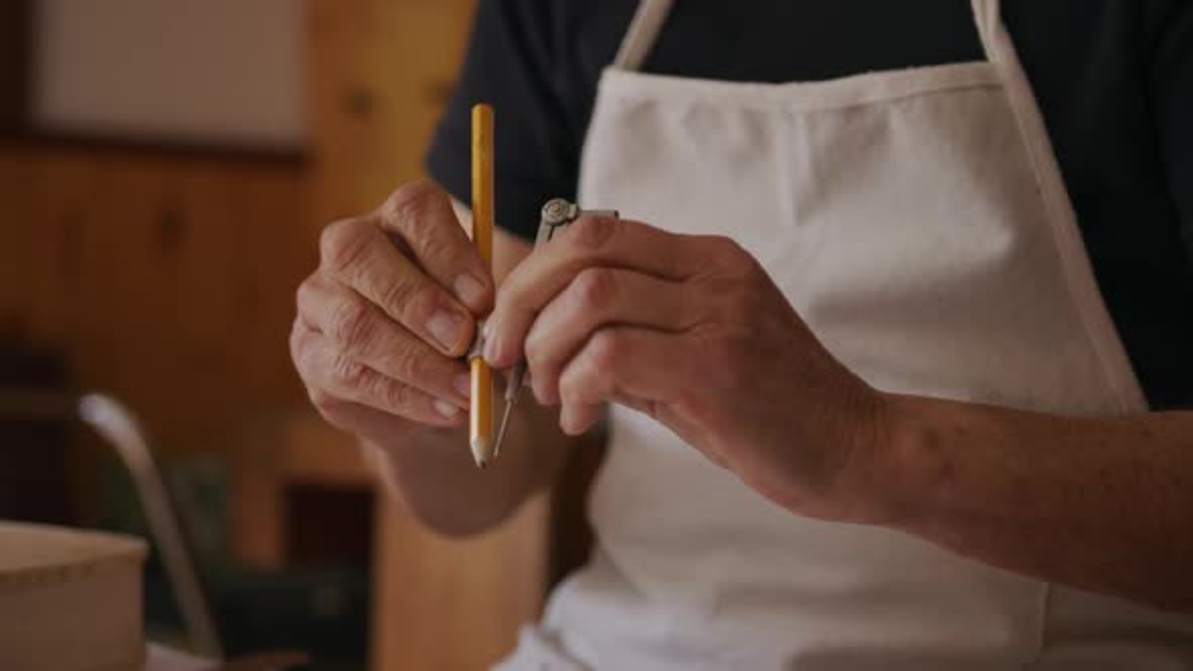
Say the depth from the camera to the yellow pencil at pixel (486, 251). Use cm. About 100.3 centimetres
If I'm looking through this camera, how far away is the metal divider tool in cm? About 95.9 centimetres
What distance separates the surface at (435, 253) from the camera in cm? About 100.5 centimetres
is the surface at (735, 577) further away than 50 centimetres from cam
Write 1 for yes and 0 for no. 1
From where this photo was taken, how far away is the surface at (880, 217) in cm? About 109.2 centimetres
